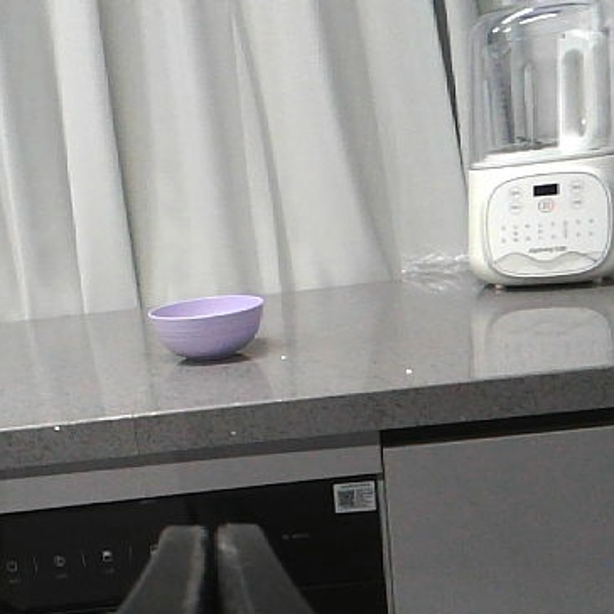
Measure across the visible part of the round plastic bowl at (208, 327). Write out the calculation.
True span ~ 11.5 cm
Endpoints: (154, 327), (257, 327)
Apparent span = 257 - 154 = 103 px
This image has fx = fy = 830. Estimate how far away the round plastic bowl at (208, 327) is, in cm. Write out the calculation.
Distance from the camera = focal length * true span / apparent span = 830 * 11.5 / 103 = 92.7 cm
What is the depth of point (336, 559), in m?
0.828
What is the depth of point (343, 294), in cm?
129.2
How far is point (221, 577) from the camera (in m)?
0.101
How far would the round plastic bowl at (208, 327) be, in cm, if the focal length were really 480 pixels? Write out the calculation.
Distance from the camera = focal length * true span / apparent span = 480 * 11.5 / 103 = 53.6 cm
